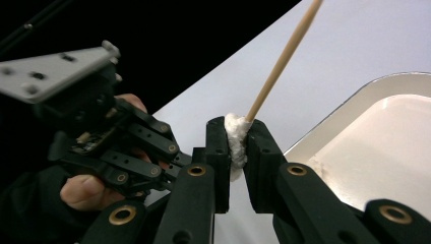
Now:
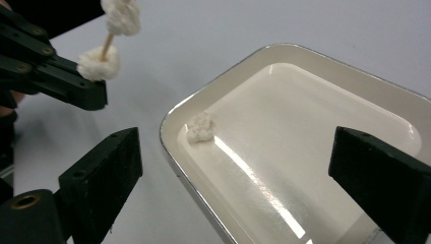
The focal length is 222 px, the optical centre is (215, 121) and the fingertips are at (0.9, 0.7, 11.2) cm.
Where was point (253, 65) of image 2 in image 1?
[361, 103]
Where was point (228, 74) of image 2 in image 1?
[333, 117]
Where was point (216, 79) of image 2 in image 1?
[321, 123]
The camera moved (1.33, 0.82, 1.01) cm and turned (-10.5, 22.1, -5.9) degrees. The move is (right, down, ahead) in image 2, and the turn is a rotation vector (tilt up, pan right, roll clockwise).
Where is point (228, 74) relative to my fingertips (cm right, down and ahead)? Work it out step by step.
Match in image 1: (333, 117)
Lens distortion: small
Without the rotation = (333, 117) rotated by (10.5, -22.1, 5.9) degrees = (241, 85)
Disparity in x = 241 − 228 = 13 px
Pixels from centre = 241 − 215 = 26 px
Depth = (focal length × move right − pixels from centre × move ahead) ÷ disparity = (222 × 1.33 − 26 × 1.01) ÷ 13 = (295.26 − 26.26) ÷ 13 = 269 ÷ 13 = 20.7 cm
Right of the camera = (x − centre x) × depth ÷ focal length = (228 − 215) × 20.7 ÷ 222 = 1.2 cm
Down from the camera = (y − centre y) × depth ÷ focal length = (74 − 121) × 20.7 ÷ 222 = -4.4 cm
From the fingertips = (right, down, depth) − fingertips = (1.2, -4.4, 20.7) − (0.9, 0.7, 11.2) = (0.3, -5.1, 9.5) cm
Would the fingertips close on that exact spot? no
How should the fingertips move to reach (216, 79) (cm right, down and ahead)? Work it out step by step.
Match in image 1: (321, 123)
Lens distortion: small, but the point shifts too little to triangulate reliably
Estimated depth ≈ 19.6 cm
Right of the camera = (x − centre x) × depth ÷ focal length = (216 − 215) × 19.6 ÷ 222 = 0.1 cm
Down from the camera = (y − centre y) × depth ÷ focal length = (79 − 121) × 19.6 ÷ 222 = -3.7 cm
From the fingertips = (right, down, depth) − fingertips = (0.1, -3.7, 19.6) − (0.9, 0.7, 11.2) = (-0.8, -4.4, 8.4) cm
Would the fingertips close on that exact spot? no
